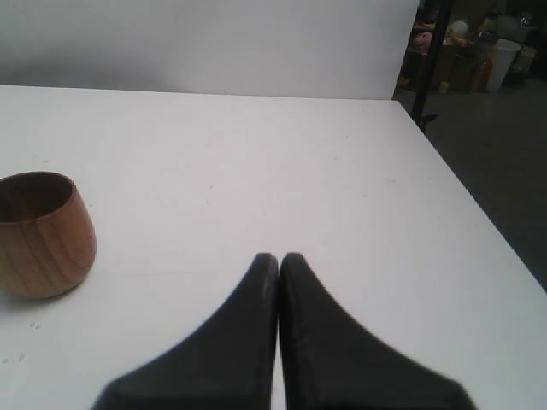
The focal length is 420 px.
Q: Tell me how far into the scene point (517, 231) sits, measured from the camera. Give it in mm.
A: 1694
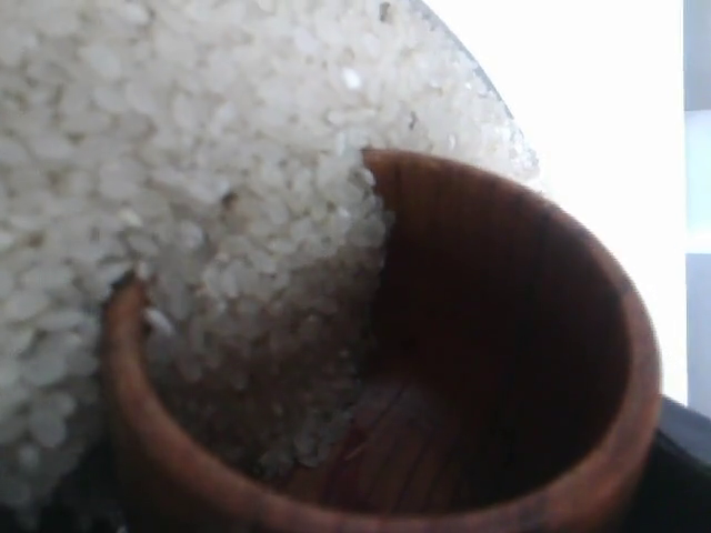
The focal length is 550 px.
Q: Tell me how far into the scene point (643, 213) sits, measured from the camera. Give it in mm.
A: 238
